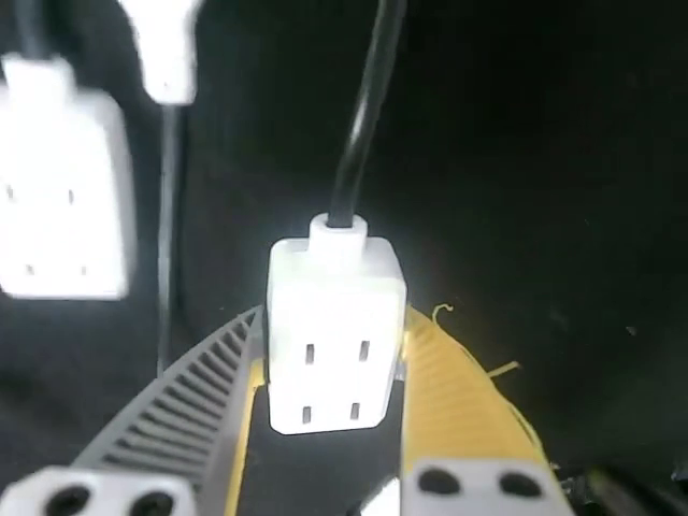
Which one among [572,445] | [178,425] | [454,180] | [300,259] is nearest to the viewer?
[178,425]

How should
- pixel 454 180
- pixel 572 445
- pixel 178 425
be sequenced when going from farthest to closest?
pixel 572 445, pixel 454 180, pixel 178 425

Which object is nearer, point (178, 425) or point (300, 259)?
point (178, 425)

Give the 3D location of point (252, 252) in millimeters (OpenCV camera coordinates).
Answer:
(-23, 0, 140)

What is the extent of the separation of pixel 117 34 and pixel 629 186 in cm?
14.2

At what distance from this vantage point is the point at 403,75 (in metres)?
0.11

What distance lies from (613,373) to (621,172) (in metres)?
0.11

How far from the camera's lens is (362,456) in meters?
0.23

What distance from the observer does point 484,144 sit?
0.13 m

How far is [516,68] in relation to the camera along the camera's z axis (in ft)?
0.38

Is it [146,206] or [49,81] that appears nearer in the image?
[49,81]

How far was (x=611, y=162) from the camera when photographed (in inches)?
5.49

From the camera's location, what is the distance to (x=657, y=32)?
0.12 meters

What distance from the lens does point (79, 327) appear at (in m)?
0.15

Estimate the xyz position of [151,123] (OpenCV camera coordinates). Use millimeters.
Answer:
(-41, -29, 111)

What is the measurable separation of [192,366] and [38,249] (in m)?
0.05

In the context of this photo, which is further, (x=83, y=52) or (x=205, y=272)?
(x=205, y=272)

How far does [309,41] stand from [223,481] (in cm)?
8.7

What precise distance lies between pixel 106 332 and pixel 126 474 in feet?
0.29

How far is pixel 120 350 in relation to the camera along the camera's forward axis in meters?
0.16

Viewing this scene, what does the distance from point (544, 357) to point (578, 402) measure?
0.05 metres

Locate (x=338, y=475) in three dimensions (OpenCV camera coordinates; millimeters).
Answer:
(3, 112, 243)

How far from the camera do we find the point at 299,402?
11.9cm
